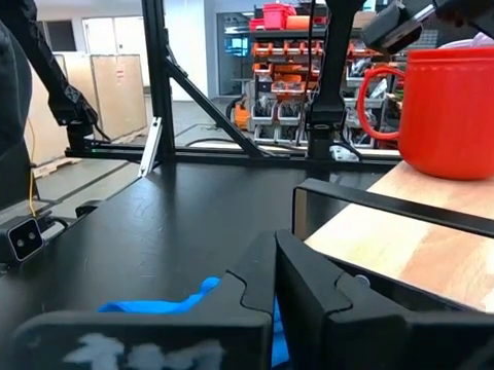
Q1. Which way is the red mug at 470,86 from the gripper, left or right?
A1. right

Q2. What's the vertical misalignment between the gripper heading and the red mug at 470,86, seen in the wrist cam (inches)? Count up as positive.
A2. 1.6

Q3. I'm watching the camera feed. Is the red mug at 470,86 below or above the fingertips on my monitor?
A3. above

